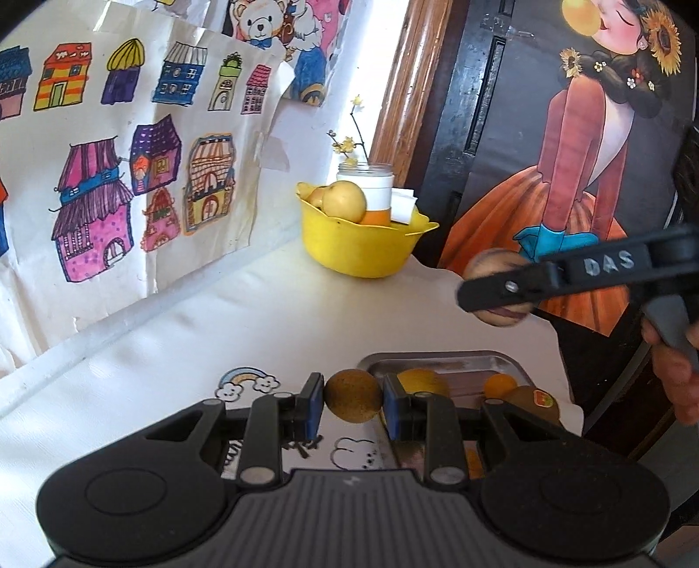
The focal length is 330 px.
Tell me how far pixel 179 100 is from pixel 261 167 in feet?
0.576

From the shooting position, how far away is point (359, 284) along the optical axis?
1.505 feet

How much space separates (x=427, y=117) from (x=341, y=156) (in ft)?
1.123

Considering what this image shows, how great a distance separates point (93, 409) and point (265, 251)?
33.8cm

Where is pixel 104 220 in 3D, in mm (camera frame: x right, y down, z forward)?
(-199, -66, 197)

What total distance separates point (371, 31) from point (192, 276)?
1.648 feet

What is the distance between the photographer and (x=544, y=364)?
39.5 cm

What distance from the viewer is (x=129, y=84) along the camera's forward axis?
15.6 centimetres

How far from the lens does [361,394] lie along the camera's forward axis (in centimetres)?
13.1

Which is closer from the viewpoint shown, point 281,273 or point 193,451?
point 193,451

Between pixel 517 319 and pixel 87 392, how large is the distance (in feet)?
1.067

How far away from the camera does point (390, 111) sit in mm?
482

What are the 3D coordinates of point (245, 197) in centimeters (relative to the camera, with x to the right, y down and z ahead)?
(-13.2, -13.0, 37.1)

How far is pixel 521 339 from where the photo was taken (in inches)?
17.23

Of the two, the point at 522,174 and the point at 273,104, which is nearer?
the point at 273,104

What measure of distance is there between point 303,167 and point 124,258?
0.323m

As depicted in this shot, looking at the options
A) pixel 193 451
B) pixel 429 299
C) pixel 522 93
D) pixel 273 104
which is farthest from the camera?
pixel 522 93

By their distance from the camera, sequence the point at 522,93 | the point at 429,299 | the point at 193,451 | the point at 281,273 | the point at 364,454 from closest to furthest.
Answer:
the point at 193,451 < the point at 364,454 < the point at 281,273 < the point at 429,299 < the point at 522,93

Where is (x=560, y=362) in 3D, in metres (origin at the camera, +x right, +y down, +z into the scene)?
(0.314, 0.090, 0.409)

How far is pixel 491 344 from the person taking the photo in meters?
0.406

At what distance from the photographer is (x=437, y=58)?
16.60 inches

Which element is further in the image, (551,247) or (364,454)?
(551,247)

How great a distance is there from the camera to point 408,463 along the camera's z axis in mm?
228
